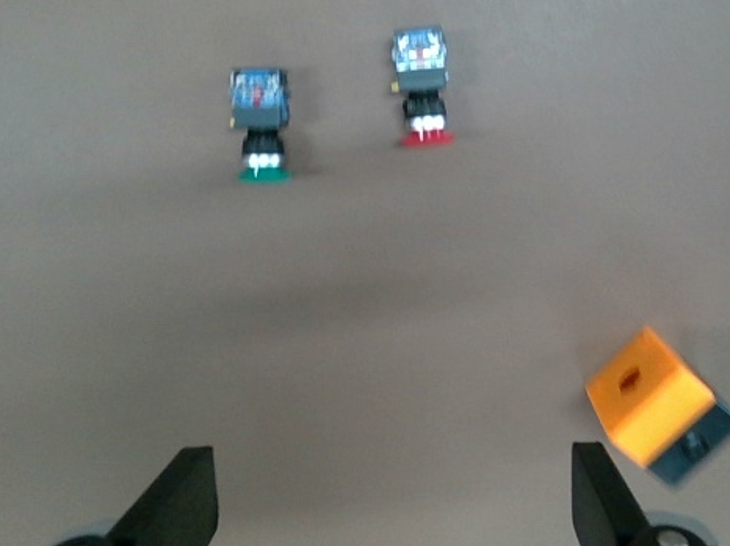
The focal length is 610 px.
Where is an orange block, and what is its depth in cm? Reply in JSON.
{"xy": [652, 399], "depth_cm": 41.6}
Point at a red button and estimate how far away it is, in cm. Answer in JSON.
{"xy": [426, 93], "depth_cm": 42.0}
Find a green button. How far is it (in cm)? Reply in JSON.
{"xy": [262, 122], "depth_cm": 41.9}
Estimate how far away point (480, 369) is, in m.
0.491
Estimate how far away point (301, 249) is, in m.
0.468
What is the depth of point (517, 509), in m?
0.523
